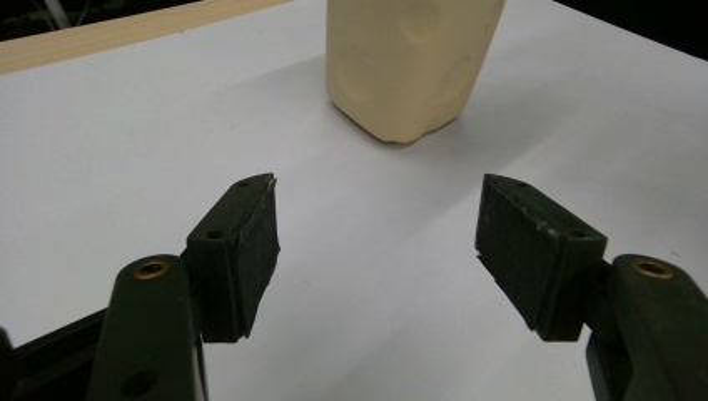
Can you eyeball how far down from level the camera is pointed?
about 50 deg
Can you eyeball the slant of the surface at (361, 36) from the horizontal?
about 90 deg
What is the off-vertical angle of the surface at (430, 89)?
about 0 deg
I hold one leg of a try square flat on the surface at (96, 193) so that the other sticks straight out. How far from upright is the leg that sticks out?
about 0 deg
